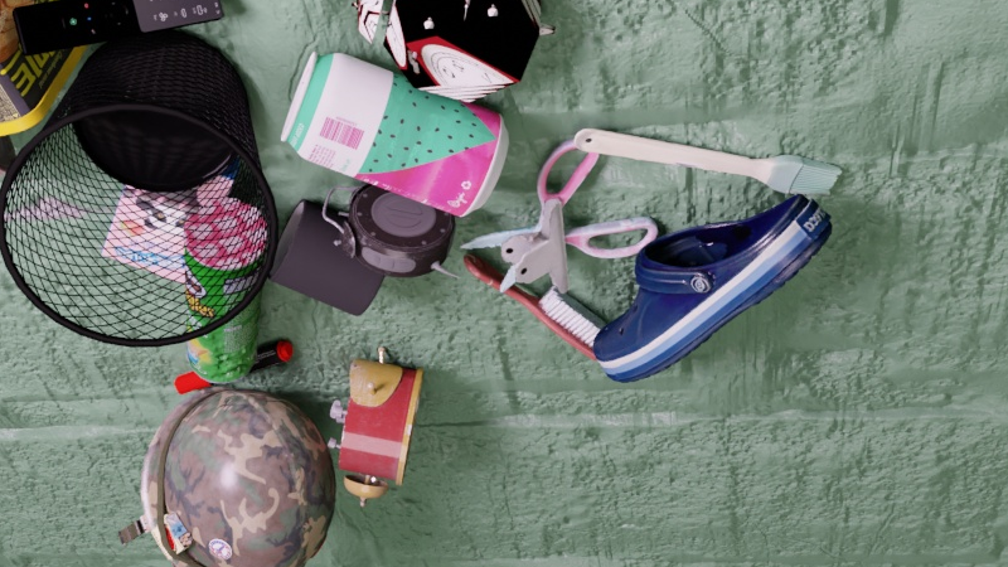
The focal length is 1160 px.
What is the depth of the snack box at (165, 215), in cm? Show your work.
Edge pixels: (221, 173), (181, 282)
Real span ≈ 10.5 cm
Apparent span = √((221 − 181)² + (282 − 173)²) = 116 px
Distance = focal length × real span / apparent span = 1160 × 10.5 / 116 = 105.0 cm
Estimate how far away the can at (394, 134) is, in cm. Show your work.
Edge pixels: (293, 95), (501, 171)
Real span ≈ 17.5 cm
Apparent span = √((501 − 293)² + (171 − 95)²) = 221 px
Distance = focal length × real span / apparent span = 1160 × 17.5 / 221 = 91.9 cm
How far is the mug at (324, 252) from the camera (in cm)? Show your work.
Edge pixels: (282, 235), (384, 277)
Real span ≈ 10.0 cm
Apparent span = √((384 − 282)² + (277 − 235)²) = 110 px
Distance = focal length × real span / apparent span = 1160 × 10.0 / 110 = 105.5 cm
